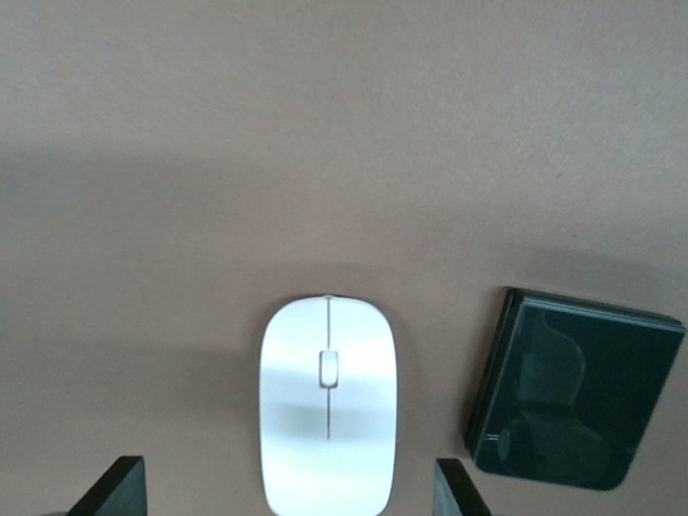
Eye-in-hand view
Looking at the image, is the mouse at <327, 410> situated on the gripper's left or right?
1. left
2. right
2
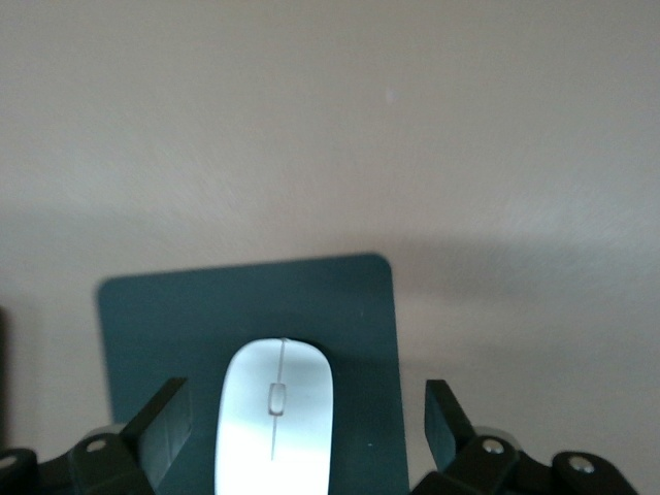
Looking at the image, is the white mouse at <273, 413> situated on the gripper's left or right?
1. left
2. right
1
